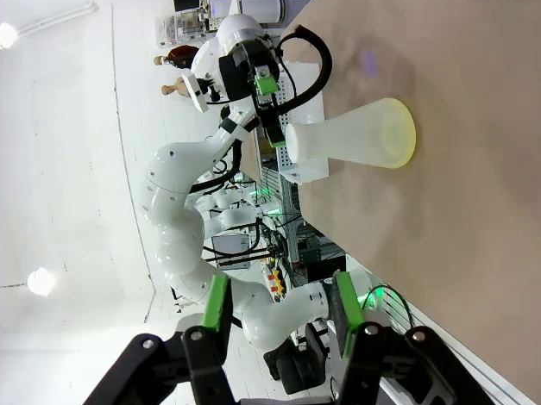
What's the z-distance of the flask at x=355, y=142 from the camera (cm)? 38.8 cm
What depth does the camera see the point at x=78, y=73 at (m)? 3.784 m
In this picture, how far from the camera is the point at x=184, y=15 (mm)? 3917 mm
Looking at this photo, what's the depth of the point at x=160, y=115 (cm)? 423.1 cm
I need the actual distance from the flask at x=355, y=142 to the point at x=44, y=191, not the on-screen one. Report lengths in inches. 201.3 in
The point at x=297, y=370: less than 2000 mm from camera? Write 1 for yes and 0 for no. 0
